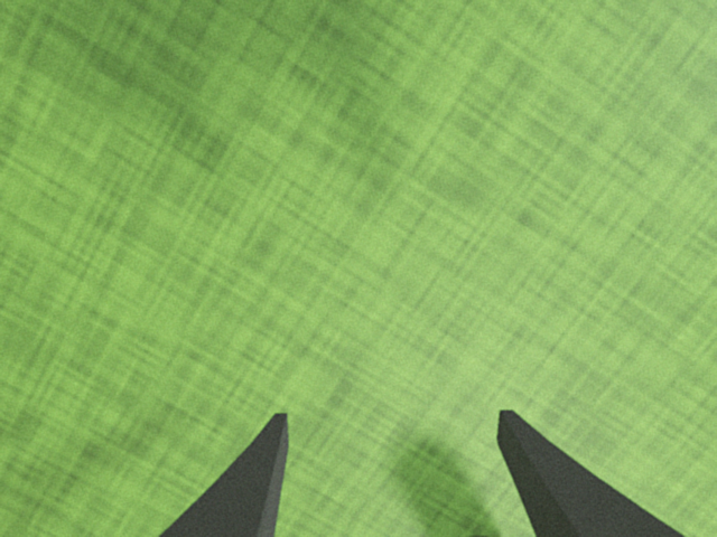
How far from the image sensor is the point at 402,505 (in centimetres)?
20.0

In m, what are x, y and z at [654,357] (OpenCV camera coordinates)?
(0.115, 0.035, 0.186)

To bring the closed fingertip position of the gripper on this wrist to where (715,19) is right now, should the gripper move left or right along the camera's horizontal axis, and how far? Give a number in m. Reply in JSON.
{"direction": "right", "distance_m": 0.112}

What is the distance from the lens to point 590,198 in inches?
6.84

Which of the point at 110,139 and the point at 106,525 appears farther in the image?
the point at 106,525

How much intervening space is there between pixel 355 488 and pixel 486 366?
0.07m

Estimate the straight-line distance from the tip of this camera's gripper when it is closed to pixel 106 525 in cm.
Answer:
16.5

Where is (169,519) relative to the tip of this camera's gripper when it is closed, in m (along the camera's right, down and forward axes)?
(-0.088, 0.070, 0.092)

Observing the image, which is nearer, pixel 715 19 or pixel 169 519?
pixel 715 19

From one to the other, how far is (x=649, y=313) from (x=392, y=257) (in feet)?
0.33

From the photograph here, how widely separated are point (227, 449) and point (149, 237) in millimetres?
90

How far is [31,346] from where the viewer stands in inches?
7.38

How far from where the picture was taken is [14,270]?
0.18 metres

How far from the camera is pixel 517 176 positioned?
0.17m

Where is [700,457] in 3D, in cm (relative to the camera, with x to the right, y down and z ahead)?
(13.9, 7.6, 19.4)

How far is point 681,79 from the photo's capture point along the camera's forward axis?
0.17 m

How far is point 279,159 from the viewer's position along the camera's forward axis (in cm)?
17.2

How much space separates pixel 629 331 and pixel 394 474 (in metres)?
0.11

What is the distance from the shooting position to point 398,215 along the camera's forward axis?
0.576ft

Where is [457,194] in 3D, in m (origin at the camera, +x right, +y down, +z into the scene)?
(0.036, -0.027, 0.174)

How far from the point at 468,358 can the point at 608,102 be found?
0.344 ft

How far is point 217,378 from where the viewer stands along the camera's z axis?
0.621 feet

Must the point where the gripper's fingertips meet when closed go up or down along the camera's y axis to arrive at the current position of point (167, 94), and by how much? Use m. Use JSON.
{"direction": "up", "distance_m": 0.097}

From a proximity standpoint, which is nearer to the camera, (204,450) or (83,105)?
(83,105)

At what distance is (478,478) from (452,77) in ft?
0.51
